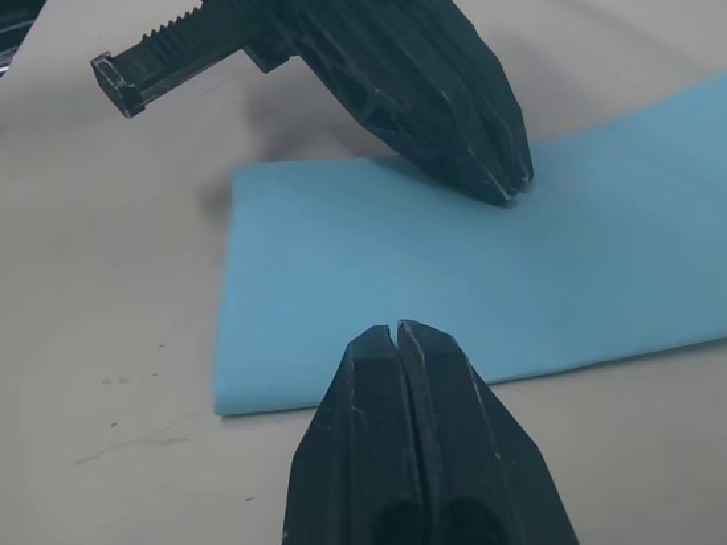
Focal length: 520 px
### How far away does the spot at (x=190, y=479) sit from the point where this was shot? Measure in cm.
10.1

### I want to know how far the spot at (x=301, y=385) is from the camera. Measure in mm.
108

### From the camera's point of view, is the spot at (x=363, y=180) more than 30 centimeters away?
No

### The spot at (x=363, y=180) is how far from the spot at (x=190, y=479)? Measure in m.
0.088

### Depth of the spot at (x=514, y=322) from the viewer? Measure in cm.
11.2

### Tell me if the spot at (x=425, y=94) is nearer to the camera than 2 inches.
No

